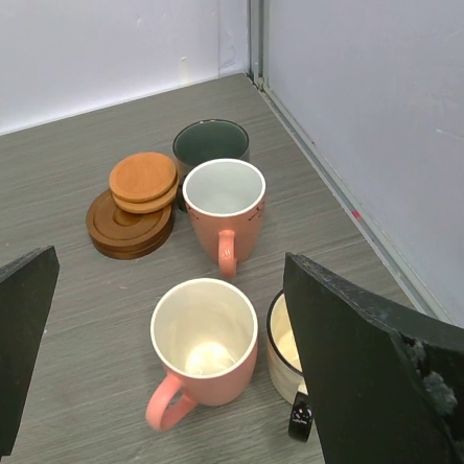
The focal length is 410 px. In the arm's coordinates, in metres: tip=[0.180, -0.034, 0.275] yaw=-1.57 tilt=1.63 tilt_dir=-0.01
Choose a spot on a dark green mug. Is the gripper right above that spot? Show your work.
Dark green mug: at (209, 139)
Where the gripper would land: (226, 449)
Error right in the image ≈ 0.011 m (as if seen from straight overhead; perspective puts the point's pixel left of the landing spot)
Error up in the image ≈ 0.327 m
Image right, in the arm's axes = (cos(yaw), sin(yaw)) = (cos(-1.57), sin(-1.57)) = (0.001, -1.000)
Image up, in the arm's axes = (-sin(yaw), cos(yaw)) = (1.000, 0.001)
Move = error right × image right + error up × image up = 0.011 × (0.001, -1.000) + 0.327 × (1.000, 0.001) = (0.327, -0.011) m
Target = tip + move = (0.180, -0.034) + (0.327, -0.011) = (0.507, -0.045) m
Length of the move = √(0.327² + (-0.011)²) = 0.327 m
Lined up (within 0.02 m)? 0.327 ≥ 0.02, so no
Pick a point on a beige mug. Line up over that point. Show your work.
Beige mug: at (285, 372)
Where the gripper would land: (226, 449)
Error right in the image ≈ 0.054 m
Error up in the image ≈ 0.038 m
Image right, in the arm's axes = (cos(yaw), sin(yaw)) = (cos(-1.57), sin(-1.57)) = (0.001, -1.000)
Image up, in the arm's axes = (-sin(yaw), cos(yaw)) = (1.000, 0.001)
Move = error right × image right + error up × image up = 0.054 × (0.001, -1.000) + 0.038 × (1.000, 0.001) = (0.038, -0.054) m
Target = tip + move = (0.180, -0.034) + (0.038, -0.054) = (0.218, -0.088) m
Length of the move = √(0.038² + (-0.054)²) = 0.066 m
Lined up before the move (within 0.02 m)? 0.066 ≥ 0.02, so no
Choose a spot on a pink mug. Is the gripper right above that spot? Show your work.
Pink mug: at (205, 320)
Where the gripper would land: (226, 449)
Error right in the image ≈ -0.007 m
Error up in the image ≈ 0.089 m
Image right, in the arm's axes = (cos(yaw), sin(yaw)) = (cos(-1.57), sin(-1.57)) = (0.001, -1.000)
Image up, in the arm's axes = (-sin(yaw), cos(yaw)) = (1.000, 0.001)
Move = error right × image right + error up × image up = -0.007 × (0.001, -1.000) + 0.089 × (1.000, 0.001) = (0.089, 0.007) m
Target = tip + move = (0.180, -0.034) + (0.089, 0.007) = (0.269, -0.027) m
Length of the move = √(0.089² + 0.007²) = 0.089 m
Lined up (within 0.02 m)? 0.089 ≥ 0.02, so no
